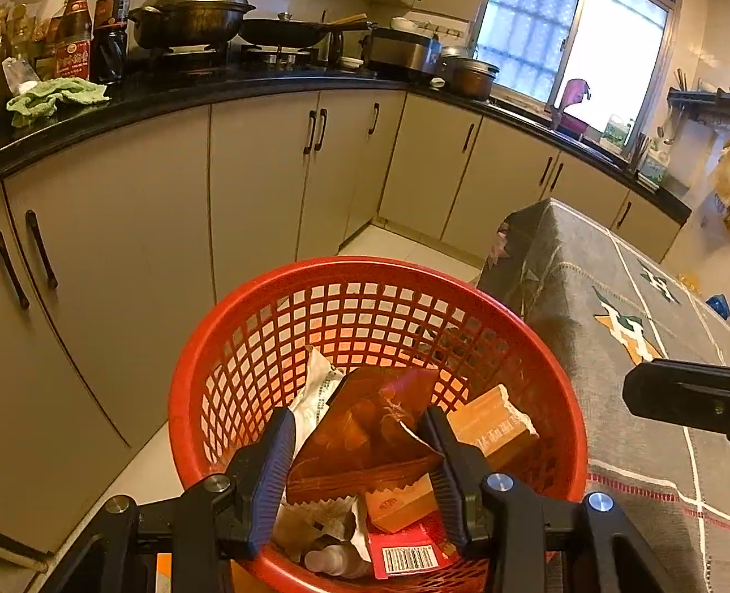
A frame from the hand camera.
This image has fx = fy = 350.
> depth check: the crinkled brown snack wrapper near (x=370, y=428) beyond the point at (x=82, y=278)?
no
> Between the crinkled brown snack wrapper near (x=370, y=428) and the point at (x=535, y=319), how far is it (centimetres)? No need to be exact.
25
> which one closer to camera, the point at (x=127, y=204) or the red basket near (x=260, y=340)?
red basket near (x=260, y=340)
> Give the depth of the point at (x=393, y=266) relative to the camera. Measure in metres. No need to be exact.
0.23
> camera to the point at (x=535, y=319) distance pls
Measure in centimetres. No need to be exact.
30
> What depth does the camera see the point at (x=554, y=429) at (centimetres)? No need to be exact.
16
